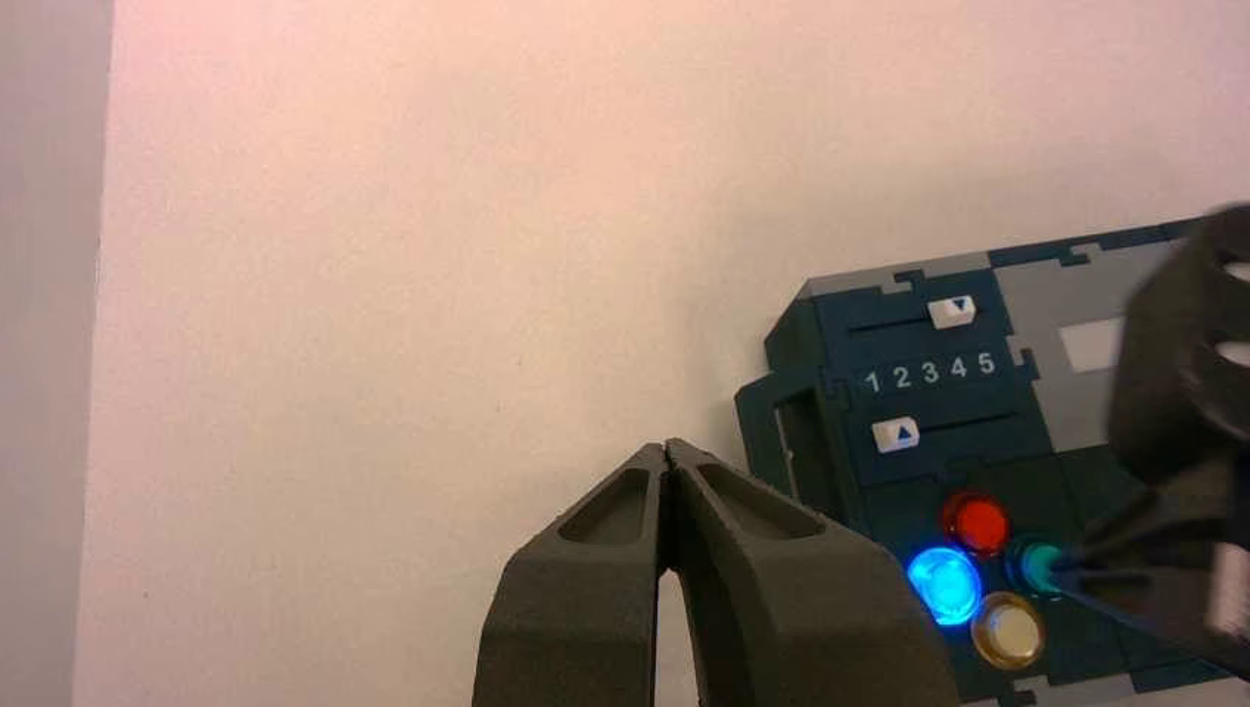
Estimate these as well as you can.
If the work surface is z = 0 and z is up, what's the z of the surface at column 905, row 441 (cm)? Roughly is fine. 10
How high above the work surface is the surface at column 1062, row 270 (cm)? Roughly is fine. 9
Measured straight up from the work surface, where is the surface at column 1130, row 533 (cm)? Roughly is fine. 20
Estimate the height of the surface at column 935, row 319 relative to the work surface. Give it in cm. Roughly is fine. 9
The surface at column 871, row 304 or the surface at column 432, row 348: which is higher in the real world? surface at column 871, row 304
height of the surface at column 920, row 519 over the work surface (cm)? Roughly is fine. 9
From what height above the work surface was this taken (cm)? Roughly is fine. 40
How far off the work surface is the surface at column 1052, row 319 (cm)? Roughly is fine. 9
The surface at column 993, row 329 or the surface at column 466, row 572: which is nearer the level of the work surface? surface at column 466, row 572
